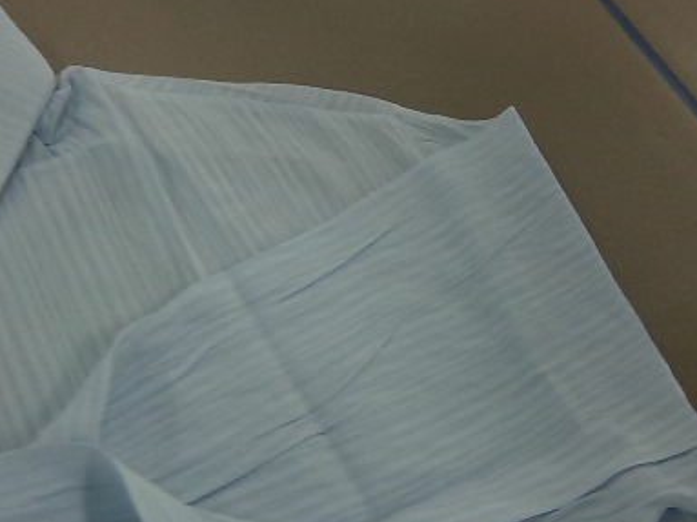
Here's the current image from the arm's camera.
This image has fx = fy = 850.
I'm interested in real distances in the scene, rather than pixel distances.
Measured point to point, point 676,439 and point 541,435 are 0.052 m apart.
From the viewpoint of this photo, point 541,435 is 0.316 m away.
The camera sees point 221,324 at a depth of 0.299 m.
